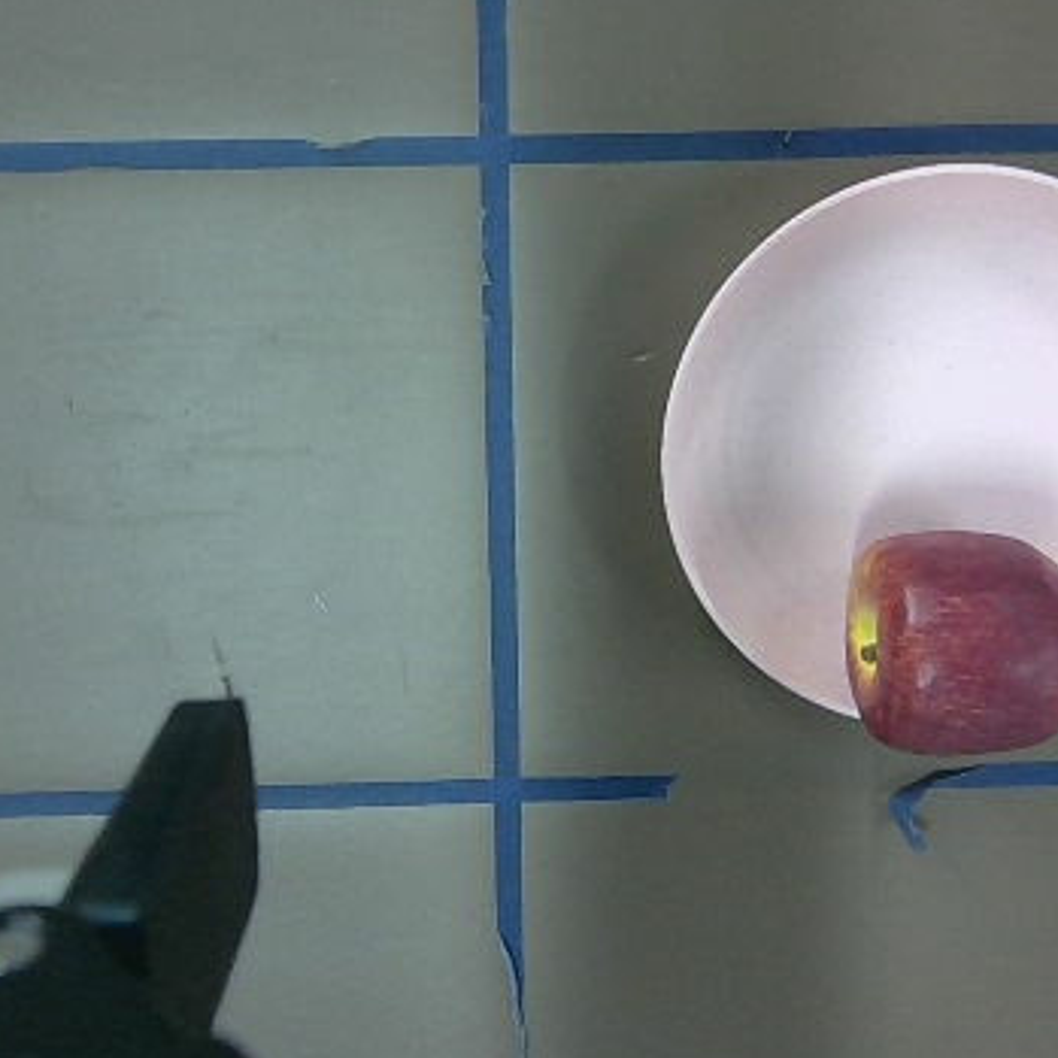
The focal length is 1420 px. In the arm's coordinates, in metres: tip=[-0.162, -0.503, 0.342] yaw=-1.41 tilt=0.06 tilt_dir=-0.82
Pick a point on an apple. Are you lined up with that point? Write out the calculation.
Apple: pixel (962, 619)
Going straight down, the gripper lands at: (583, 332)
Gap right in the picture ≈ 0.114 m
Gap up in the picture ≈ -0.083 m
Picture right, in the arm's axes = (cos(yaw), sin(yaw)) = (cos(-1.41), sin(-1.41)) = (0.160, -0.987)
Picture up, in the arm's axes = (-sin(yaw), cos(yaw)) = (0.987, 0.160)
Move = gap right * picture right + gap up * picture up = 0.114 * (0.160, -0.987) + (-0.083) * (0.987, 0.160) = (-0.064, -0.126) m
Target = tip + move = (-0.162, -0.503) + (-0.064, -0.126) = (-0.226, -0.629) m
Distance to move = sqrt((-0.064)^2 + (-0.126)^2) = 0.141 m
Lined up (within 0.02 m)? 0.141 >= 0.02, so no
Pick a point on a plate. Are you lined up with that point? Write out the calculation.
Plate: pixel (962, 347)
Going straight down, the gripper lands at: (583, 332)
Gap right in the picture ≈ 0.132 m
Gap up in the picture ≈ -0.007 m
Picture right, in the arm's axes = (cos(yaw), sin(yaw)) = (cos(-1.41), sin(-1.41)) = (0.160, -0.987)
Picture up, in the arm's axes = (-sin(yaw), cos(yaw)) = (0.987, 0.160)
Move = gap right * picture right + gap up * picture up = 0.132 * (0.160, -0.987) + (-0.007) * (0.987, 0.160) = (0.014, -0.131) m
Target = tip + move = (-0.162, -0.503) + (0.014, -0.131) = (-0.148, -0.634) m
Distance to move = sqrt(0.014^2 + (-0.131)^2) = 0.132 m
Lined up (within 0.02 m)? 0.132 >= 0.02, so no
